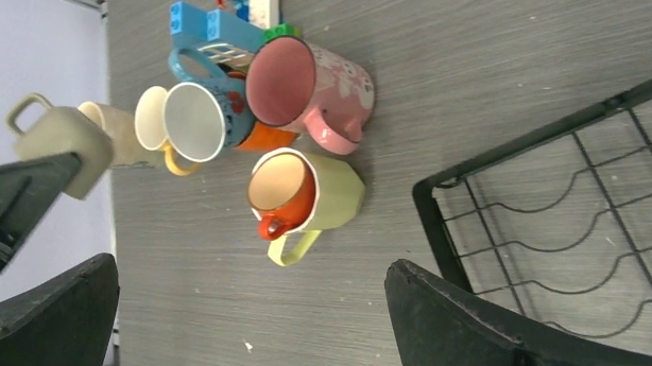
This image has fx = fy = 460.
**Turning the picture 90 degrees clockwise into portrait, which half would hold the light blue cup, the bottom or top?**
Top

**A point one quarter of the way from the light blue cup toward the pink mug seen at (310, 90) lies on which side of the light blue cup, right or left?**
Right

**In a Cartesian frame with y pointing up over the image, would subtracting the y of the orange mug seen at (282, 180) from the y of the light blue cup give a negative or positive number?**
Positive

